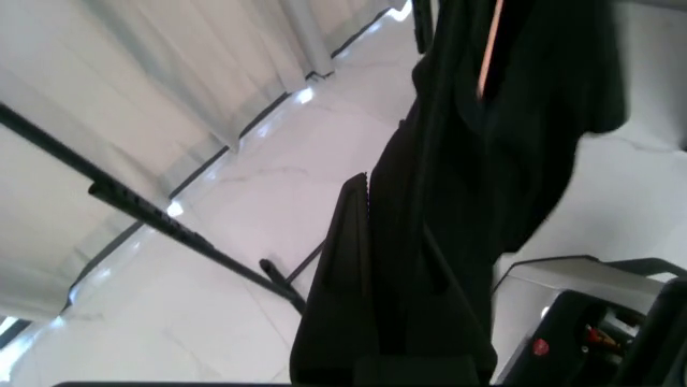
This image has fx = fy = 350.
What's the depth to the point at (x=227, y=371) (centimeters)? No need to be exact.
108 cm or so.
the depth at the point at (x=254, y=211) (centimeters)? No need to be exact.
I'd say 137 cm.
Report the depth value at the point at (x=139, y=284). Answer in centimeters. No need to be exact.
Maybe 135 cm.
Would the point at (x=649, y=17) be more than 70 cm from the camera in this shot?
Yes
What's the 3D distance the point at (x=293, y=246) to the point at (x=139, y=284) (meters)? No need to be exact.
Looks like 0.65 m.
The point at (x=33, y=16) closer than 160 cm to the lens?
Yes
